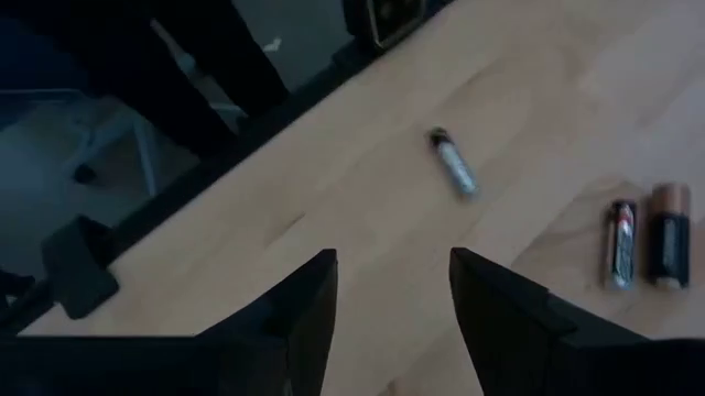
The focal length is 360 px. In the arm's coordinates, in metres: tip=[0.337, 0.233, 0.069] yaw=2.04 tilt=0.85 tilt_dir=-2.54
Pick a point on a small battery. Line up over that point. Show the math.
Small battery: at (622, 209)
Spot straight below the gripper: (398, 306)
Gap right in the image ≈ 0.108 m
Gap up in the image ≈ 0.041 m
Image right, in the arm's axes = (cos(yaw), sin(yaw)) = (cos(2.04), sin(2.04)) = (-0.452, 0.892)
Image up, in the arm's axes = (-sin(yaw), cos(yaw)) = (-0.892, -0.452)
Move = gap right × image right + gap up × image up = 0.108 × (-0.452, 0.892) + 0.041 × (-0.892, -0.452) = (-0.085, 0.078) m
Goal = tip + move = (0.337, 0.233) + (-0.085, 0.078) = (0.252, 0.311) m
Distance to move = √((-0.085)² + 0.078²) = 0.115 m
Lined up before the move (within 0.02 m)? 0.115 ≥ 0.02, so no
